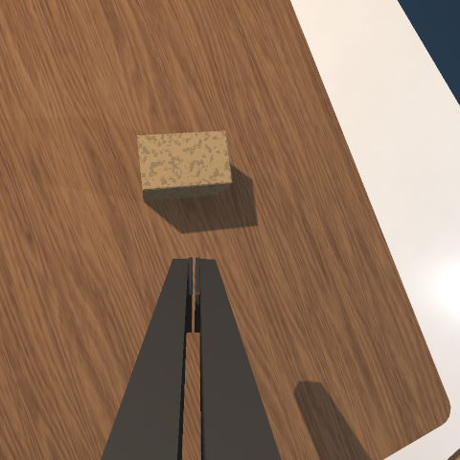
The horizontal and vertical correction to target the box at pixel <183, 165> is 1 cm left and 2 cm up.
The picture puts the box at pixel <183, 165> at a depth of 23 cm.
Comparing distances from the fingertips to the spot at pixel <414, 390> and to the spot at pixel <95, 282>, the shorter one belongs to the spot at pixel <95, 282>.
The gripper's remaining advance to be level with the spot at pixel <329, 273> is 14 cm.
